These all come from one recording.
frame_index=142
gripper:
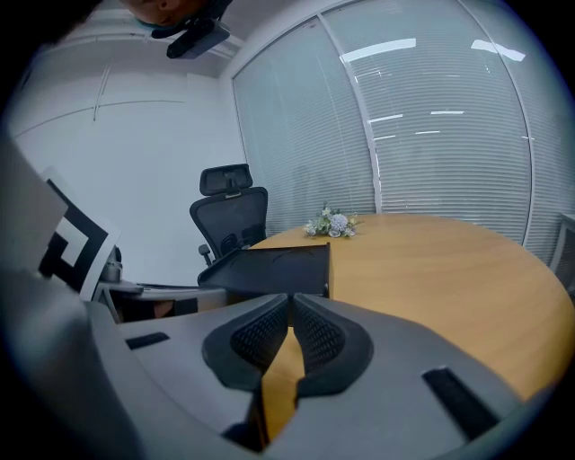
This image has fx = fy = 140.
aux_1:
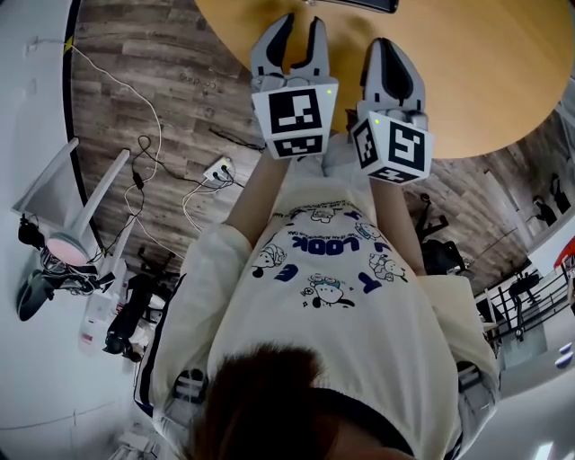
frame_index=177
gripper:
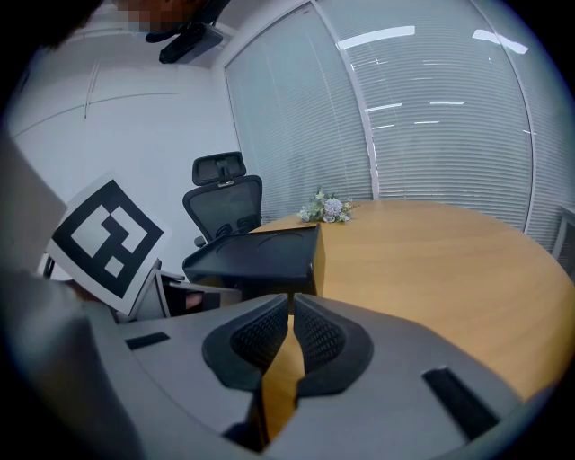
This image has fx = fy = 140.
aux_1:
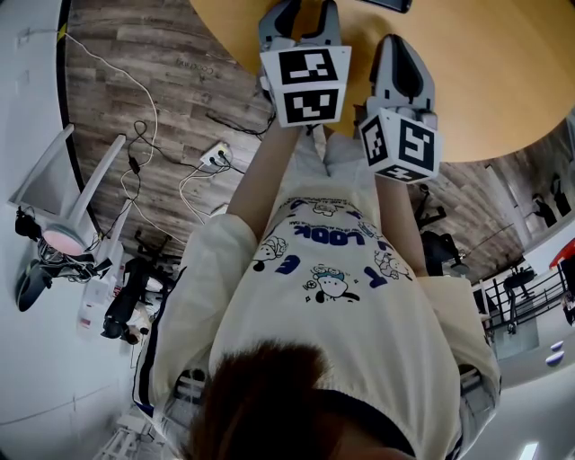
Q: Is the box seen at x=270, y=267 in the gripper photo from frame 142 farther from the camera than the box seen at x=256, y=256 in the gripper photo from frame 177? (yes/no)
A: Yes.
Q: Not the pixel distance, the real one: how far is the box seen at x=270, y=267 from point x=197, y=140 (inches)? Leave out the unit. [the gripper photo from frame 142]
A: 56.1
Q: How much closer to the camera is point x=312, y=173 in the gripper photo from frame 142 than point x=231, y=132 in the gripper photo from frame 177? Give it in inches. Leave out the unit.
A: 9.2
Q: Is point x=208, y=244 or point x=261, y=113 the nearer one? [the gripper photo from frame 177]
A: point x=208, y=244
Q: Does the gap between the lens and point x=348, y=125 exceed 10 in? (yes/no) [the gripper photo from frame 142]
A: Yes.
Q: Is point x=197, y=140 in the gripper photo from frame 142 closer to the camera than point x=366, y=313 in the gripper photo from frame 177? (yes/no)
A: No.
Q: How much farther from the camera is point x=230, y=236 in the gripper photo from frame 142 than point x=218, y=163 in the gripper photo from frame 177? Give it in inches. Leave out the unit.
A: 8.7
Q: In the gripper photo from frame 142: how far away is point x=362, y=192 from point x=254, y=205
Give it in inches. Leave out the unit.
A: 26.2
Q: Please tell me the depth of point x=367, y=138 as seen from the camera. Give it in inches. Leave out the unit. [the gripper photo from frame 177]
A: 22.7
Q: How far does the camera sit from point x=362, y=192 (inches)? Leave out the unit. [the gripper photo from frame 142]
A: 28.6
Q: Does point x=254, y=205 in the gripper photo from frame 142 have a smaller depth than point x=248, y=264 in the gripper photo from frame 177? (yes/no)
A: No.
